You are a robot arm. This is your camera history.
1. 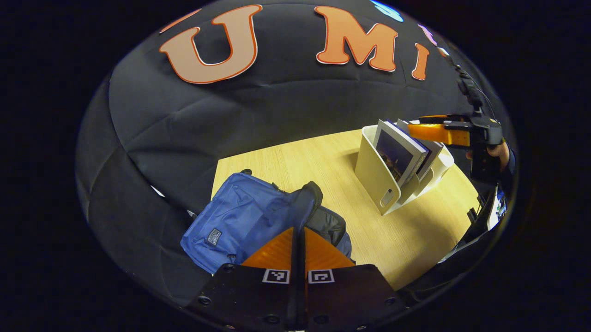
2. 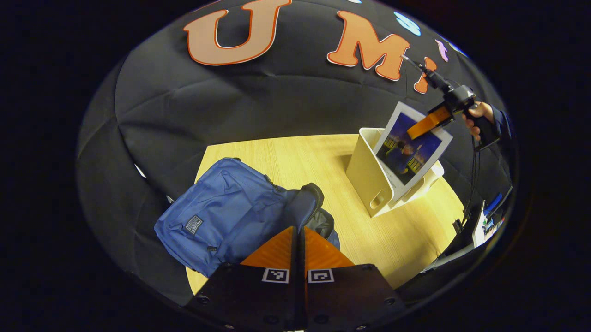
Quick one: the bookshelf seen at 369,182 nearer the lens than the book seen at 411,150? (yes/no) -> no
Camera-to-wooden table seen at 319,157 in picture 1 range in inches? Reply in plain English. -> It's about 23.7 inches away.
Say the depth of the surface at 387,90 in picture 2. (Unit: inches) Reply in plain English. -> Roughly 18.5 inches from the viewpoint.
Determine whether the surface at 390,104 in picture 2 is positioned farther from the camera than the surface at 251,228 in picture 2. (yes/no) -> yes
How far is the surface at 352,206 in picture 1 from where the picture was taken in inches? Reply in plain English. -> 16.9 inches or so.
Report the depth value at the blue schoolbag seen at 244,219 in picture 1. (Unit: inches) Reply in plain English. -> Approximately 12.8 inches.
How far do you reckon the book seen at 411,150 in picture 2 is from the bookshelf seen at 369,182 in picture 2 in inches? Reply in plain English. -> Close to 6.5 inches.
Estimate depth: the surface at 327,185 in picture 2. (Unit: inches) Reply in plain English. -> 19.1 inches, roughly.
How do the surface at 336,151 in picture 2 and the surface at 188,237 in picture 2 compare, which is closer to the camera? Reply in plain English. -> I'd say the surface at 188,237 in picture 2.
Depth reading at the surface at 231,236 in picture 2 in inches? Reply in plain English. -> The depth is 9.7 inches.
